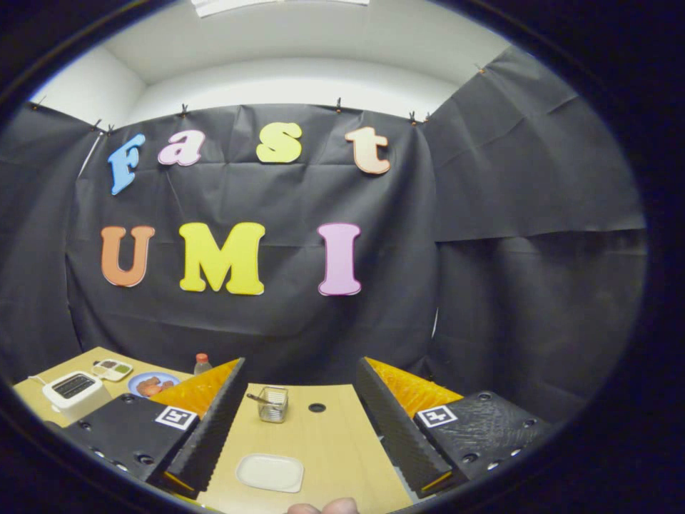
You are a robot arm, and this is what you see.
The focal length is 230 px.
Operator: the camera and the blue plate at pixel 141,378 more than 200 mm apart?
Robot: yes
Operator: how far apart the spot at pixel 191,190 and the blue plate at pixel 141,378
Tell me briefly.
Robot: 887 mm or so.
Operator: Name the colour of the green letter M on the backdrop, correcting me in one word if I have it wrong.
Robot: Yellow
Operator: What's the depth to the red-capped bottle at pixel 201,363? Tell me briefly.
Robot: About 462 mm from the camera.
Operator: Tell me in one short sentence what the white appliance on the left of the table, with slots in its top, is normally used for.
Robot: It looks like a toaster, which is normally used for toasting bread.
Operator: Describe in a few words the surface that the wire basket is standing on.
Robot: A light wood-coloured tabletop
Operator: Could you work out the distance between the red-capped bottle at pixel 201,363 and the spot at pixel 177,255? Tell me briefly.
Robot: Approximately 545 mm.
